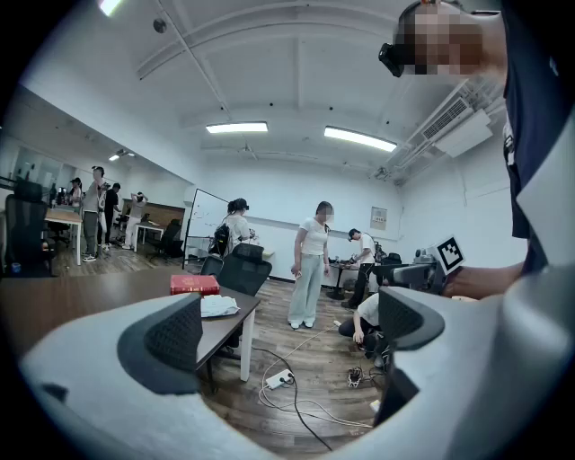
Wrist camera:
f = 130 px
the point at x=280, y=183 distance to camera (centimeters) ... 338
direct distance the point at x=280, y=183–the point at x=190, y=252 (centimeters) ... 320
the point at x=294, y=311 or the point at x=393, y=249 farther away ... point at x=393, y=249
the point at x=363, y=231 range from camera (centimeters) ... 314
